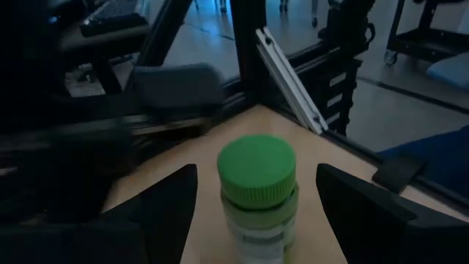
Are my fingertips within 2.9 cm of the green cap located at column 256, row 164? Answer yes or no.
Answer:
yes
